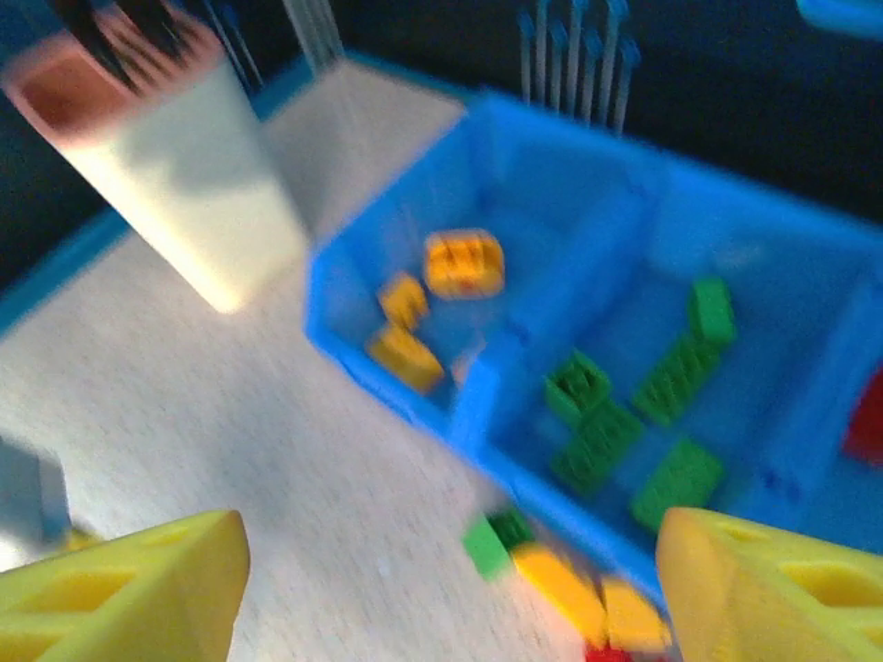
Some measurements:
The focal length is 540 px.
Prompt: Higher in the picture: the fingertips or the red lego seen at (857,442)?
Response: the red lego seen at (857,442)

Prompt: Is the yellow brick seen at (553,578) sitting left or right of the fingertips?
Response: right

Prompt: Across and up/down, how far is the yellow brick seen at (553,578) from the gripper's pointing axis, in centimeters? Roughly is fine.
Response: right by 6 cm / down by 20 cm

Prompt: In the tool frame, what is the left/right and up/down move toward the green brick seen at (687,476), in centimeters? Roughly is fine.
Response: right by 15 cm / down by 16 cm

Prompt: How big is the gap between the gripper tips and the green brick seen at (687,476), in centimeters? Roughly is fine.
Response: about 30 cm

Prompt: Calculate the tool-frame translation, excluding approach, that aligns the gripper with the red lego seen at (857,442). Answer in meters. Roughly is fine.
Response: right by 0.26 m / down by 0.14 m

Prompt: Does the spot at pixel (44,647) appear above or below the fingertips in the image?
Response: below

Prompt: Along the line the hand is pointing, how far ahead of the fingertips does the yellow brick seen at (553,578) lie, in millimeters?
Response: about 153 mm

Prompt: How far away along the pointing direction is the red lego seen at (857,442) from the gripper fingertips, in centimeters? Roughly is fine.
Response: about 21 cm

